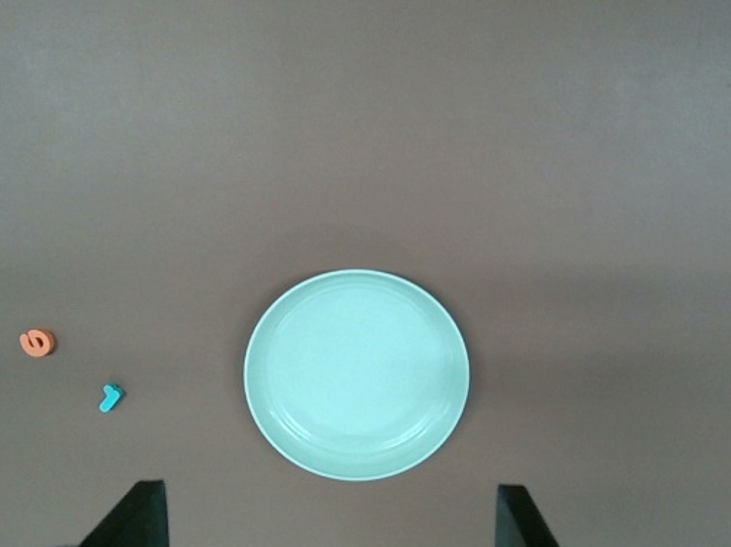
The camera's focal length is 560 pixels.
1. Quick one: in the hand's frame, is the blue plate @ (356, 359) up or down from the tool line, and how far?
4.1cm down.
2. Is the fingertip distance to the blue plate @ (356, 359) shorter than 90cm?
Yes.
